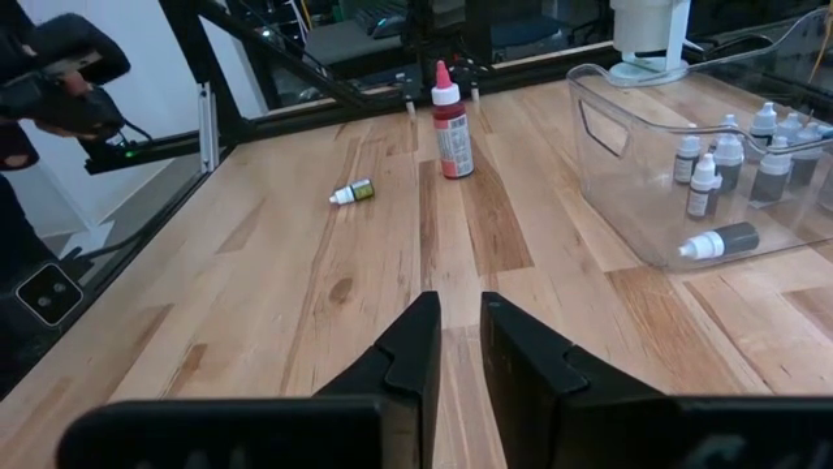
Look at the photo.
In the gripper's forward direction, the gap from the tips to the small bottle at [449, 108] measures 0.349 meters.
